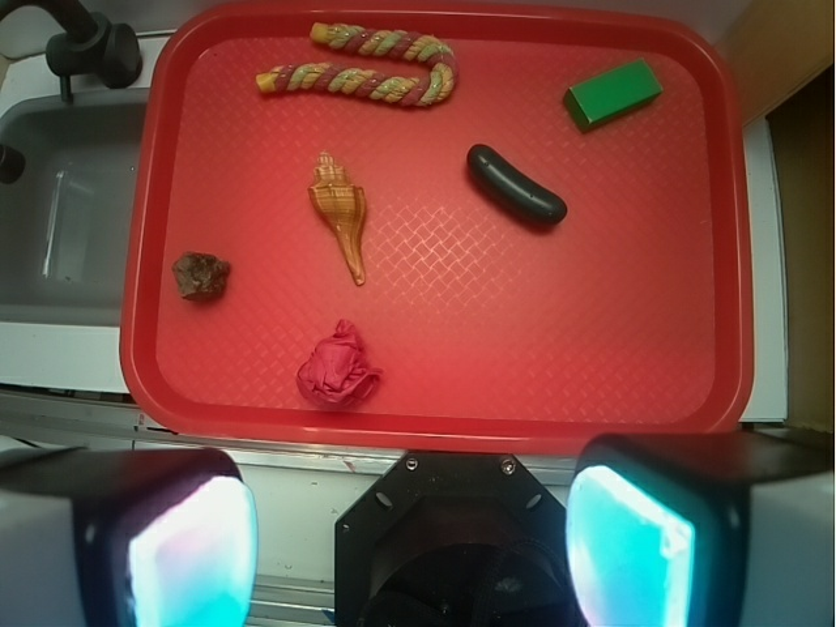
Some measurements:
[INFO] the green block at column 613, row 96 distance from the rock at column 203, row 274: 12 inches
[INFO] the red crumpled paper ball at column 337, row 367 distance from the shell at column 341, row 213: 4 inches
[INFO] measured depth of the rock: 11 inches
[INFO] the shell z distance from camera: 11 inches
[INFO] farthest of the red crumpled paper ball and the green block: The green block
